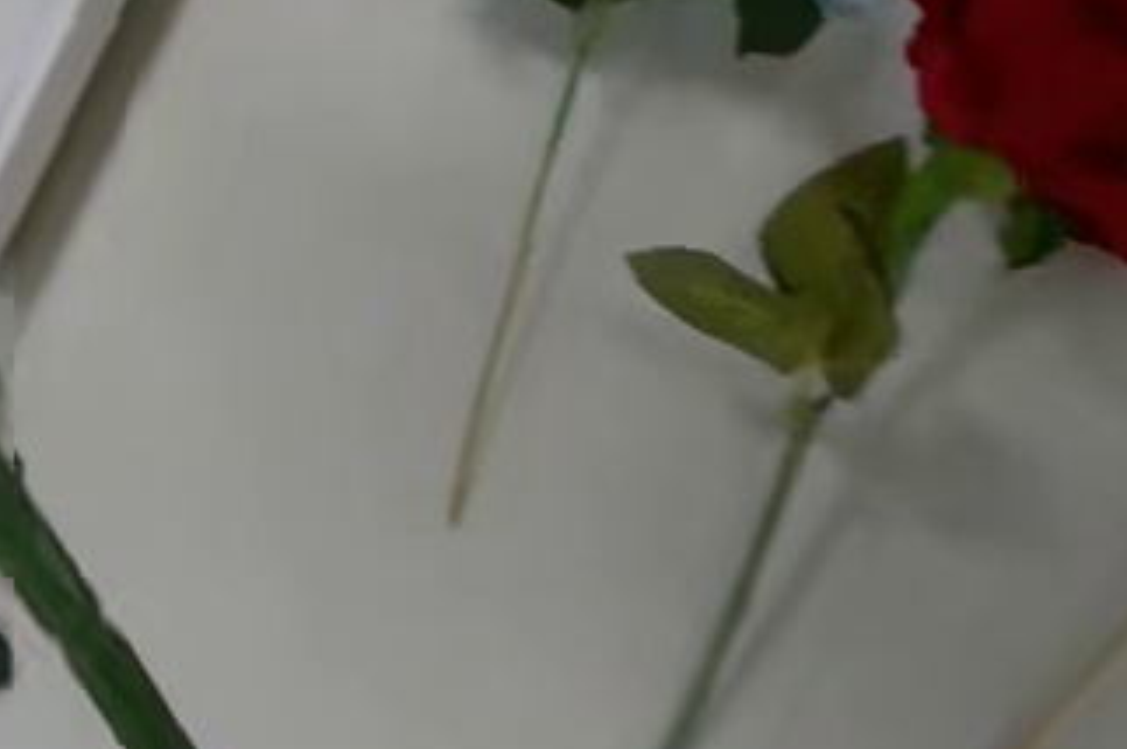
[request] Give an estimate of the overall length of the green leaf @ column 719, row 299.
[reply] 5.6cm
